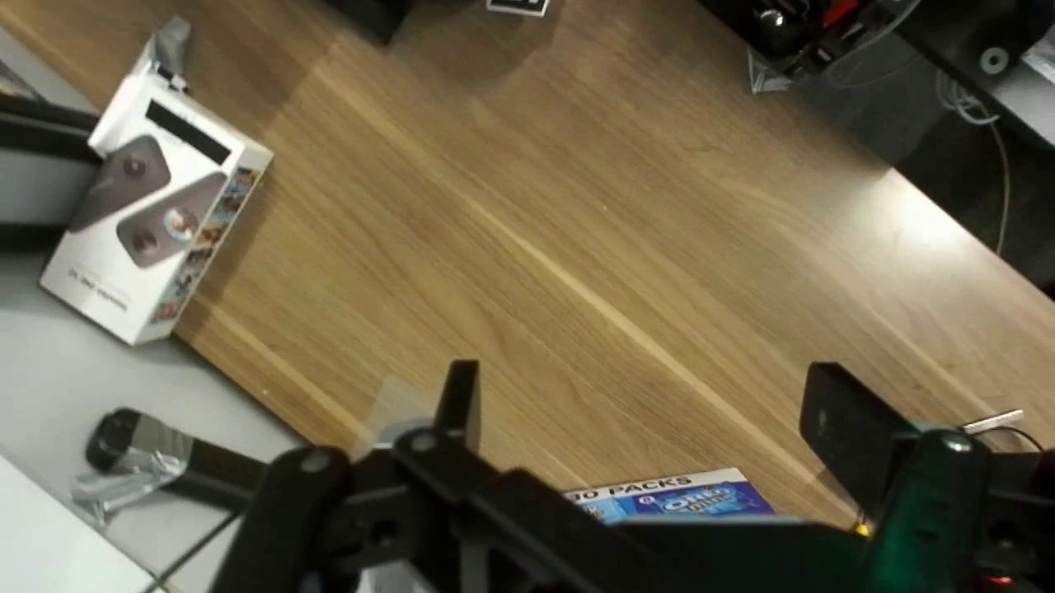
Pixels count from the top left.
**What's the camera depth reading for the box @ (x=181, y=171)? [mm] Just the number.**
586

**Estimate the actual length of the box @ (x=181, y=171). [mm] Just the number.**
240

